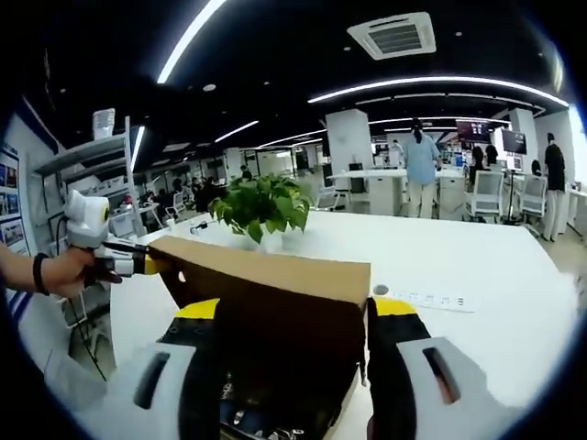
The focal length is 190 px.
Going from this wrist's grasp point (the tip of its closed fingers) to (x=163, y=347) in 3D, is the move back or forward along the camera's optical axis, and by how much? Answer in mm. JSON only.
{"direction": "back", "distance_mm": 81}

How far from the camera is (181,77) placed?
2.085 m

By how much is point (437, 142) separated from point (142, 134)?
8309mm

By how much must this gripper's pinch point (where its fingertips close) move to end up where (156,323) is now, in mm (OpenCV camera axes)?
(-377, 227, 228)

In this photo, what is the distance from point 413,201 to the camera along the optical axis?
2.337m

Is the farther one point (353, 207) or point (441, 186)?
point (353, 207)

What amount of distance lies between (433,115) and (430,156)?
12.615ft

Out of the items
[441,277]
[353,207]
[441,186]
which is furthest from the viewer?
[353,207]

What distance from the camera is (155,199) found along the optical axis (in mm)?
4631

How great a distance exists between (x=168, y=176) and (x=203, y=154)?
1.336 m

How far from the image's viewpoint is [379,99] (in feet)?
13.006

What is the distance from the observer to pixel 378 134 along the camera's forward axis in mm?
5418

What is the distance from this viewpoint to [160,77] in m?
1.568

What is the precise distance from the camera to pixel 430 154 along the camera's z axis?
189.1 cm

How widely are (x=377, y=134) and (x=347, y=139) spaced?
1.253m

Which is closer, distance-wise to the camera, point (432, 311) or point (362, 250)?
point (432, 311)

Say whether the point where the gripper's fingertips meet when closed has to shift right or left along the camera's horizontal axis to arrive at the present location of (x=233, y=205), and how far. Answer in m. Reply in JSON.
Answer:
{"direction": "left", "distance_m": 0.204}

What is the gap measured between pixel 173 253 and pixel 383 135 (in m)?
6.521

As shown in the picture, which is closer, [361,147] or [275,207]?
[275,207]

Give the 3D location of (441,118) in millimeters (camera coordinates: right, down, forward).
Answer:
(4328, -2890, 3902)

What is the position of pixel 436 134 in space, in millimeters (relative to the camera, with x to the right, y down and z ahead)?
(4352, -2539, 4364)

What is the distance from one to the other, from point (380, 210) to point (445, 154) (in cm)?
348.9

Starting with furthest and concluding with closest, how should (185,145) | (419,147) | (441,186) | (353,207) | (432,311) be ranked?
(185,145) > (353,207) > (441,186) > (419,147) > (432,311)

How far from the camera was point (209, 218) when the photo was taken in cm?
146.2

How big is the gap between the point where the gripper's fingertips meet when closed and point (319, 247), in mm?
582

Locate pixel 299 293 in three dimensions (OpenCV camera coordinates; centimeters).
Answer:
(0.3, 4.6, 10.8)

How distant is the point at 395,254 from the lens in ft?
1.814
